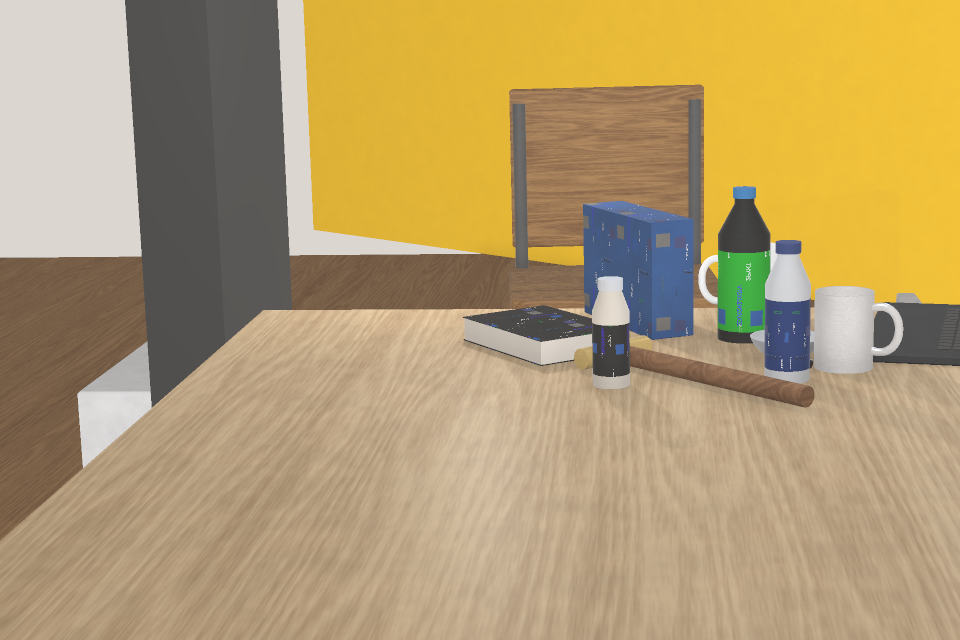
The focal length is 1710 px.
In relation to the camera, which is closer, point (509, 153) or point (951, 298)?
point (951, 298)

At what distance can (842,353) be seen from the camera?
2063 mm

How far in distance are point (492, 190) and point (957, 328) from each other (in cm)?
451.4

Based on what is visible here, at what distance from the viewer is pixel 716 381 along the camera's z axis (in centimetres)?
200.2

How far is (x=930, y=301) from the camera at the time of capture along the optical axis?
537.1cm

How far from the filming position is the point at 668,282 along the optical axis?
7.461 feet

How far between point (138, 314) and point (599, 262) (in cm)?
357.8

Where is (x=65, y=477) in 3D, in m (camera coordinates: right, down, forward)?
(-0.941, 0.358, 3.875)

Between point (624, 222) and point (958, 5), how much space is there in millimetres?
3185

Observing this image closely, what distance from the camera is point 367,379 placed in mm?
2101

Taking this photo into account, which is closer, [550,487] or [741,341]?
[550,487]

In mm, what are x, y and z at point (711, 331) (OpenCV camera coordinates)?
(315, 16, 2325)

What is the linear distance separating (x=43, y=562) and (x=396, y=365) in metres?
0.767

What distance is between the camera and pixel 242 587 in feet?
4.583

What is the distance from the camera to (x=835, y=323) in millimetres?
2059

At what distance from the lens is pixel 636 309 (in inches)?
91.17

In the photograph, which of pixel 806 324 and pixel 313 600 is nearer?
pixel 313 600
